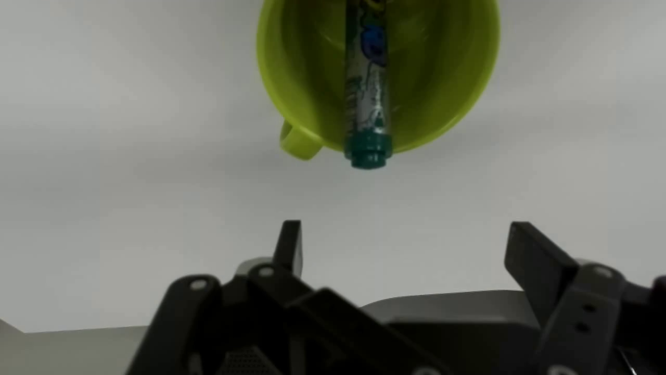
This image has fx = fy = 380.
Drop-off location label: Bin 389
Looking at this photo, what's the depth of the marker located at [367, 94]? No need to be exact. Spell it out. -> Sixteen centimetres.
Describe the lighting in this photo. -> Dim, with soft shadows
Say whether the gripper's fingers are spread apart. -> Yes, the gripper's fingers are spread apart.
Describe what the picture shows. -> A marker with a green end lies across a lime-green cup on a white surface, with black gripper fingers at the bottom of the view.
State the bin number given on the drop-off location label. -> The drop-off location is bin 389.
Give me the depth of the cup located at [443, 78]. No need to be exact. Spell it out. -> Seventeen centimetres.
